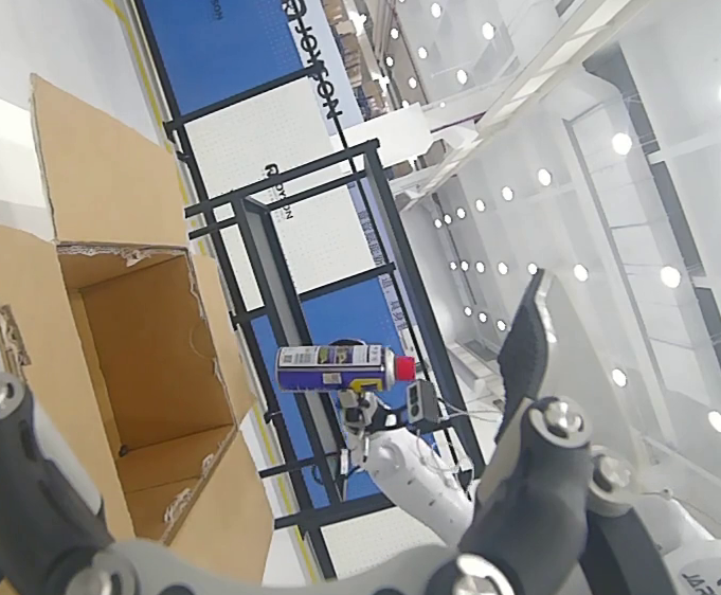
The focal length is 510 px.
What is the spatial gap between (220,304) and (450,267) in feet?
19.04

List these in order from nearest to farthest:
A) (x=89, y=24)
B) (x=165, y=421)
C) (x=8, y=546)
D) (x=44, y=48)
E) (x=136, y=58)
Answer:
(x=8, y=546) → (x=165, y=421) → (x=44, y=48) → (x=89, y=24) → (x=136, y=58)

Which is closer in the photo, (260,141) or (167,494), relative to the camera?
(167,494)

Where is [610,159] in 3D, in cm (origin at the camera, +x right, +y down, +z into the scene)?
(245.8, -136.6, 522.7)

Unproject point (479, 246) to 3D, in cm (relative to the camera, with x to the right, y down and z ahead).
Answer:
(143.2, -63.1, 639.6)

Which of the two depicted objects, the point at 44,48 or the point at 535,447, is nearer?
the point at 535,447

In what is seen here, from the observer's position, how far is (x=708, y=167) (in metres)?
4.52

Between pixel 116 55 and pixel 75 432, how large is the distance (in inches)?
124.59

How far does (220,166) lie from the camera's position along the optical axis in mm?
3280

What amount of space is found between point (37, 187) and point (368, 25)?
19.176 ft

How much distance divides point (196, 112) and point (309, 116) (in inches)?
30.26

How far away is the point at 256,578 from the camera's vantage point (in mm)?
504

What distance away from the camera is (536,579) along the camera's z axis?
71mm

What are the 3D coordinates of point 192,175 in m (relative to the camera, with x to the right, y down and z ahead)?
(-1.134, -0.826, 3.276)

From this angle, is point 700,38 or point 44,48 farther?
point 700,38

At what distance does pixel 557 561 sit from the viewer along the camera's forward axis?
74mm

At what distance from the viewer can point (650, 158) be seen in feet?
16.12

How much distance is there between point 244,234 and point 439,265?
5.31 metres

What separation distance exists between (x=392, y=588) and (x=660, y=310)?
6.06 meters

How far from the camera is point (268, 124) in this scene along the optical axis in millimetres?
3267

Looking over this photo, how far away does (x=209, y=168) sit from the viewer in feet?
10.76

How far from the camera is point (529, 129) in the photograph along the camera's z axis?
5.77 m

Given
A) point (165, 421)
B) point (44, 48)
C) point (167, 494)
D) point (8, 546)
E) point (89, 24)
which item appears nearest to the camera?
point (8, 546)
